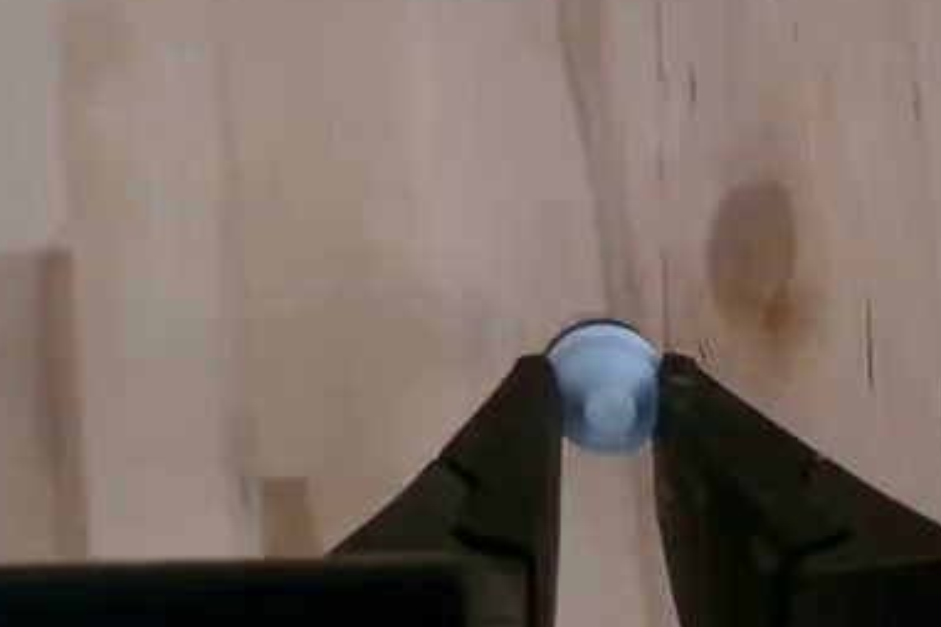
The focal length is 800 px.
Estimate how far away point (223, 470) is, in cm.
17.6
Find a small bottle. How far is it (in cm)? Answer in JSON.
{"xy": [601, 381], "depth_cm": 10.3}
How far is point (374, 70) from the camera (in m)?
0.18
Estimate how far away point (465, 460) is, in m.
0.07
